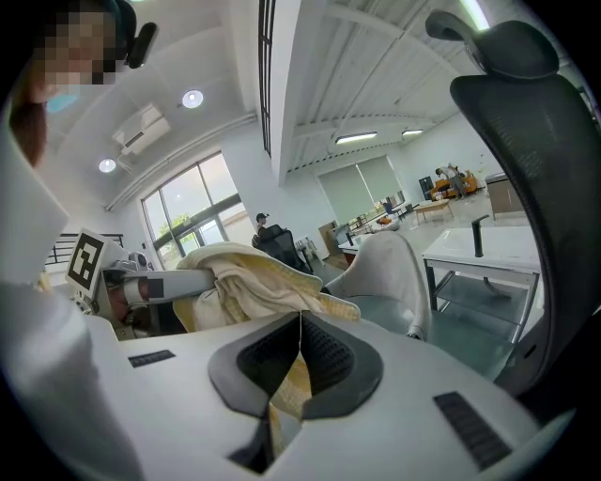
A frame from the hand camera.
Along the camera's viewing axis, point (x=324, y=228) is 4.19 m out.
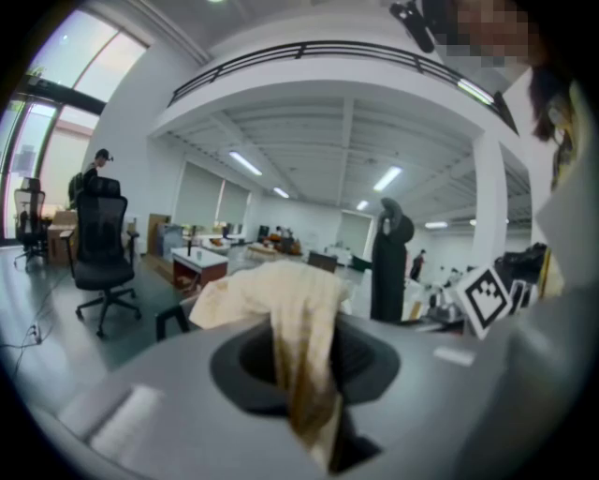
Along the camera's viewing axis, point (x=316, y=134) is 2.01 m out.
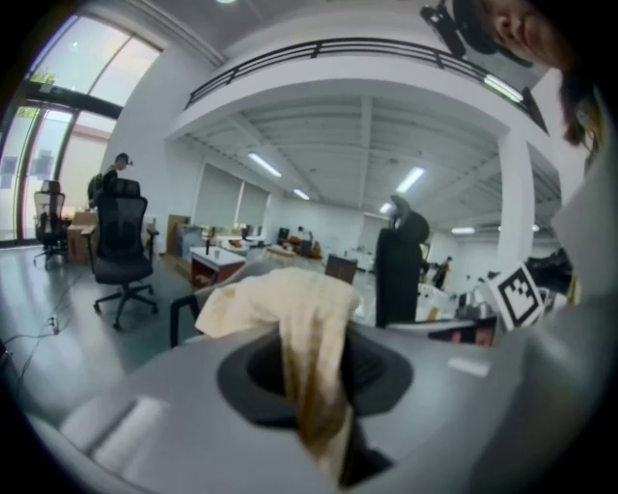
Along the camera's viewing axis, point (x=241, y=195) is 4.68 m out.
